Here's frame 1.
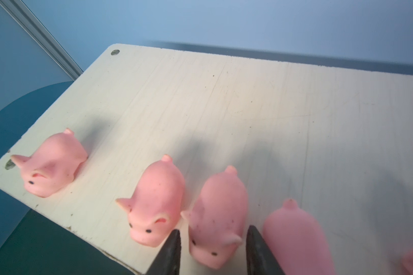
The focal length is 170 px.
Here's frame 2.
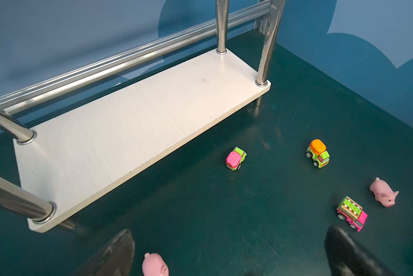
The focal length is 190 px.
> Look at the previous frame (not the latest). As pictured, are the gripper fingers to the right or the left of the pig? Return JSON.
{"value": "right"}
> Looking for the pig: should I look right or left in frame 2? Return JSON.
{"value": "right"}
